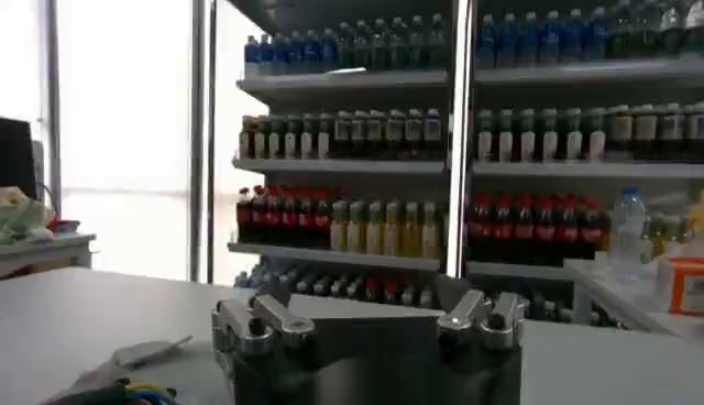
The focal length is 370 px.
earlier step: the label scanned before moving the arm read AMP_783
distance from camera to the point at (144, 354)? Measure in feet. Answer: 1.4 feet
What's the z-distance of the surface at (341, 217) from the camera? Measure in feet. Answer: 4.8 feet
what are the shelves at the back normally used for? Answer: they're normally used for storing and displaying items.
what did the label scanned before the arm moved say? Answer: it said AMP_783.
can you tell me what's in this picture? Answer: a robot gripper is over a pale tabletop, with shelves full of bottled drinks behind it and bright windows on the left.
